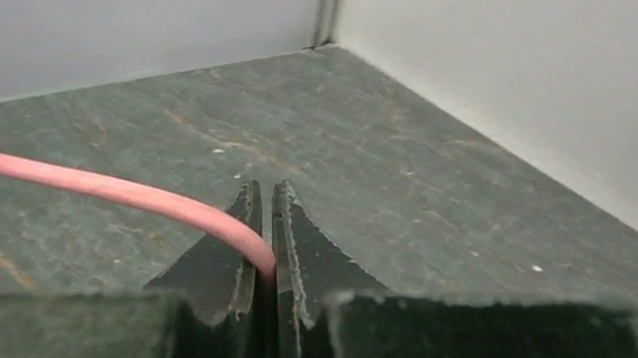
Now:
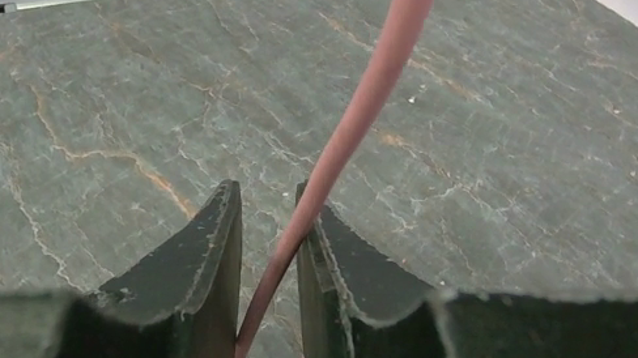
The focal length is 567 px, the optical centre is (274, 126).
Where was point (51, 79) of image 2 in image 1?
out of view
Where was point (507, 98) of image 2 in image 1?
[320, 169]
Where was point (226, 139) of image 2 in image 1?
[68, 219]
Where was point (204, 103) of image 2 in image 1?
[51, 192]
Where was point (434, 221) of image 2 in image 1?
hidden
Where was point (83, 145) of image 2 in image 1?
out of view
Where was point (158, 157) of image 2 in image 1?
[2, 239]
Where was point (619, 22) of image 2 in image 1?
[420, 103]
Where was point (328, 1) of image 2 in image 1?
[174, 100]
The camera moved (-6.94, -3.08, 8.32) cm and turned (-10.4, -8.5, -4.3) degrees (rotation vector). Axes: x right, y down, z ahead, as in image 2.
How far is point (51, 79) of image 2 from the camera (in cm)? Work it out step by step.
Match in image 1: out of view, so can't triangulate
Depth ≈ 45.6 cm
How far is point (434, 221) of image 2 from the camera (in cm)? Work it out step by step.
Match in image 1: hidden, so can't triangulate
Depth ≈ 38.3 cm
